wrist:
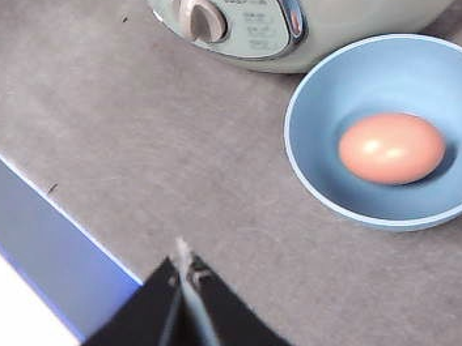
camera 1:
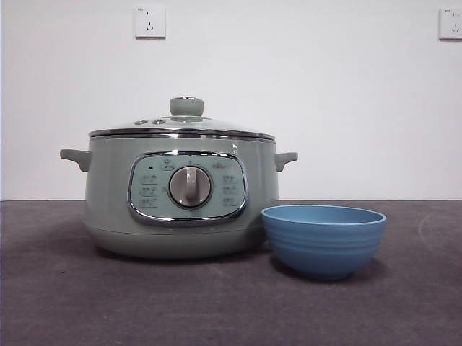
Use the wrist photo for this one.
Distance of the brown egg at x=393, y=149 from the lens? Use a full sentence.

The range from the camera to the brown egg at x=393, y=149 is 34.9 cm.

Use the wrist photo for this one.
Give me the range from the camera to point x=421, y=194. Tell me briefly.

Looking through the camera, point x=421, y=194 is about 36.1 cm away.

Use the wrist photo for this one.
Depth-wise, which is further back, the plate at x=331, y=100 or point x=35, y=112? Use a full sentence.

Looking at the plate at x=331, y=100 and point x=35, y=112, the one further back is point x=35, y=112.

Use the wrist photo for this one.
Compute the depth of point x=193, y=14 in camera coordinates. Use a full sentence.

As far as I can tell, point x=193, y=14 is 35.4 cm from the camera.

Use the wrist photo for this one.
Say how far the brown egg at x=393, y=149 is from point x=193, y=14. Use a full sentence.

The estimated distance from point x=193, y=14 to the brown egg at x=393, y=149 is 14.2 cm.

